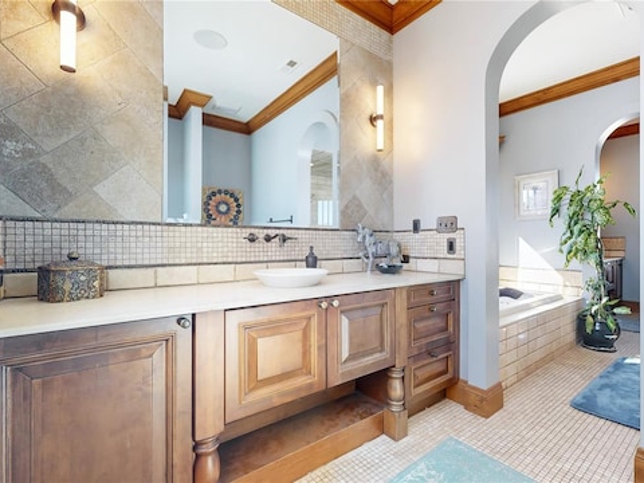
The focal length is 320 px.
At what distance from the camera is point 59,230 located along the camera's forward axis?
1404 mm

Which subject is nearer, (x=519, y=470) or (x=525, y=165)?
(x=519, y=470)

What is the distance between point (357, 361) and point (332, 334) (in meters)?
0.21

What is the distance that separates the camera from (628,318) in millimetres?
3866

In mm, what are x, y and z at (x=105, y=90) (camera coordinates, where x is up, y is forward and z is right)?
(679, 1502, -966)

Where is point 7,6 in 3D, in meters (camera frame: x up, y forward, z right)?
(0.92, 1.33, -1.22)

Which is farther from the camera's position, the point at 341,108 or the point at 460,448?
the point at 341,108

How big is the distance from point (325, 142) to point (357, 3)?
41.2 inches

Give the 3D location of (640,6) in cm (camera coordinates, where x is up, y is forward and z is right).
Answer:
(103, 132, 140)

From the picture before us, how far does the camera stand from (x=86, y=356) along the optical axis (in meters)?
0.93

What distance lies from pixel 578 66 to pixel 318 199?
3130 millimetres

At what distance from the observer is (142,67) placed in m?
1.59

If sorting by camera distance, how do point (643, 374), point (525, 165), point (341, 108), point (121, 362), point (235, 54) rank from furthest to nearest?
point (525, 165) → point (341, 108) → point (235, 54) → point (643, 374) → point (121, 362)

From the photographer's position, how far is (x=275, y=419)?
166 centimetres

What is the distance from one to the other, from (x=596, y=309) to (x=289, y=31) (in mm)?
3466

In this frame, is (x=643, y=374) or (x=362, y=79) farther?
(x=362, y=79)

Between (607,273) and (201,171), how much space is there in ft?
16.1

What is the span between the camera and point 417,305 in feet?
5.72

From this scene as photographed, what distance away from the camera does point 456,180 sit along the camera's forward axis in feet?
6.66

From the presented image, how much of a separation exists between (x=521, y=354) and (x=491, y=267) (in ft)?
2.99

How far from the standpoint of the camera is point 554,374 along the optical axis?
2380 mm

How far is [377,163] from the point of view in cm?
240

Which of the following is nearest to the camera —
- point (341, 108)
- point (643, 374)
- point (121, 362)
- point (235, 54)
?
point (121, 362)
